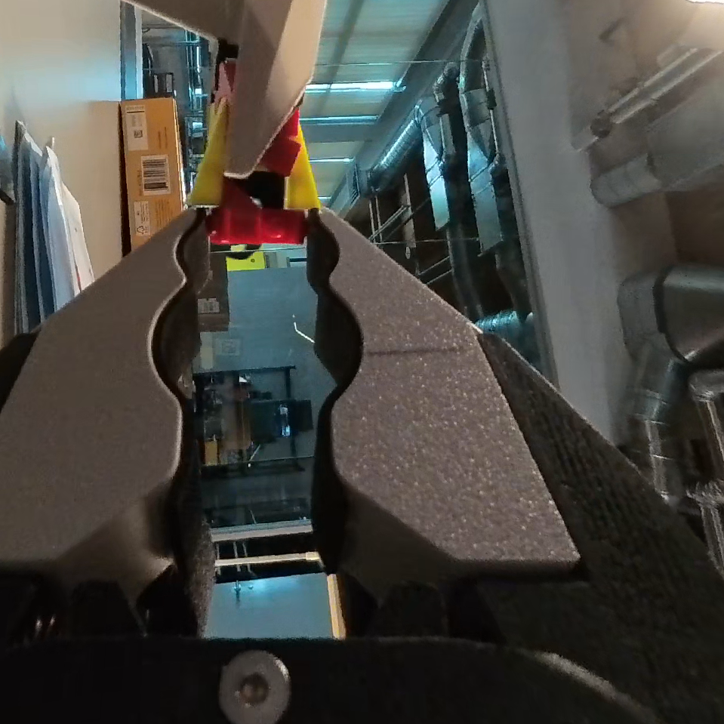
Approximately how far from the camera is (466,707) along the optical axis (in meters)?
0.056

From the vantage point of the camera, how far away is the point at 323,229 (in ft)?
0.395

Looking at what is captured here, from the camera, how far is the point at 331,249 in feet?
0.379

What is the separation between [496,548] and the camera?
72mm

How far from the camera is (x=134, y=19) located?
0.570 metres

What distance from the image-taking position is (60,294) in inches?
7.61

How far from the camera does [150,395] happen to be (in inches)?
3.21

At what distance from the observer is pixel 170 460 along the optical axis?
74 mm
